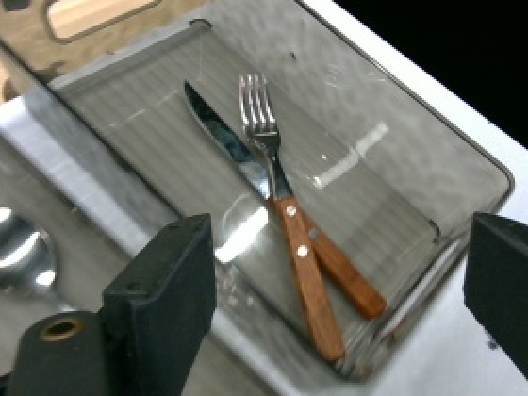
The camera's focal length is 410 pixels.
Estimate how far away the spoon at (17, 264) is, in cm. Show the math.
True span ~ 3.7 cm
Endpoints: (2, 291), (41, 226)
Span in the image = sqrt((41 - 2)**2 + (291 - 226)**2) = 76 px
Distance from the camera = focal length * true span / span in the image = 410 * 3.7 / 76 = 20.0 cm
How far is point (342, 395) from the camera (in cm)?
23.0
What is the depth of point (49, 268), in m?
0.22
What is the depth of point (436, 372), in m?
0.25
